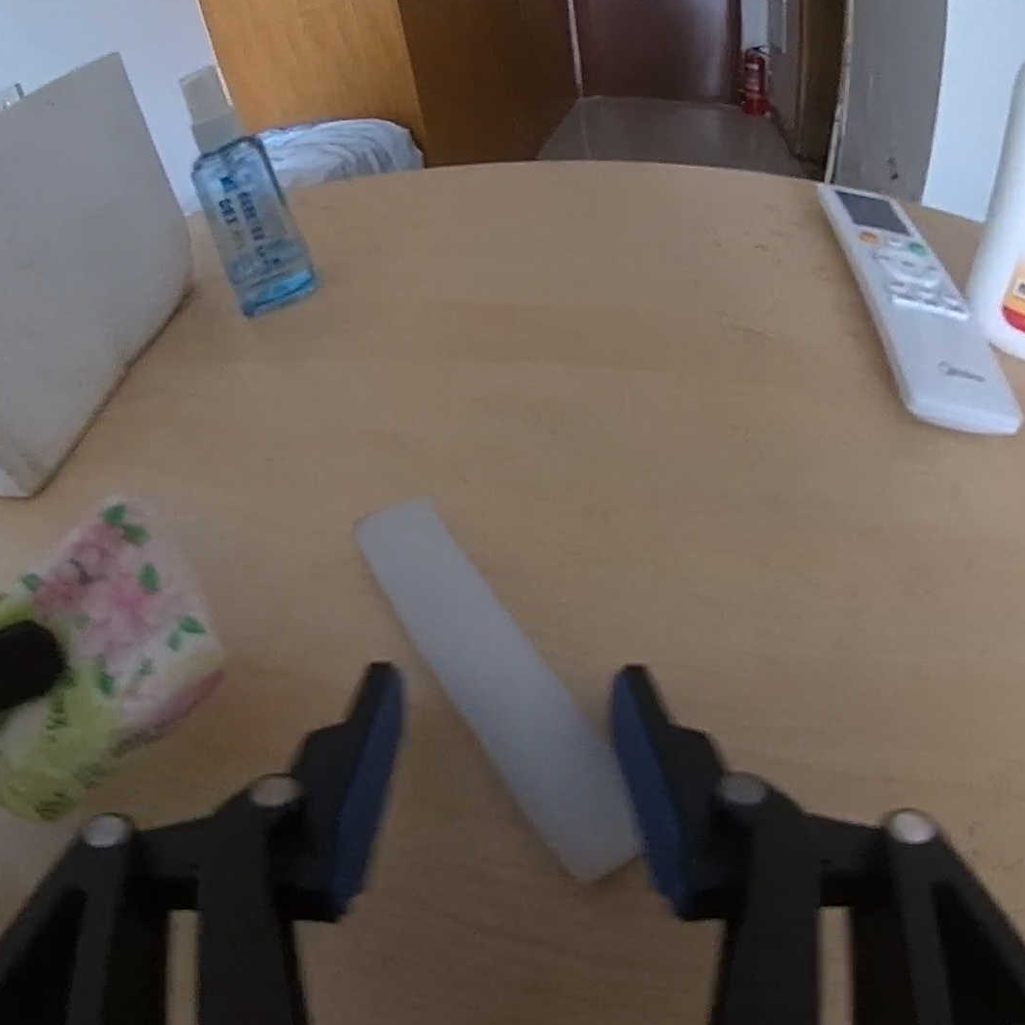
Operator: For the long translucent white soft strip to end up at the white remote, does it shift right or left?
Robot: right
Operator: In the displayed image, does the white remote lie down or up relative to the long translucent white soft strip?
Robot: up
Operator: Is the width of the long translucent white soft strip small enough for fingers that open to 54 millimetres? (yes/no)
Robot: yes
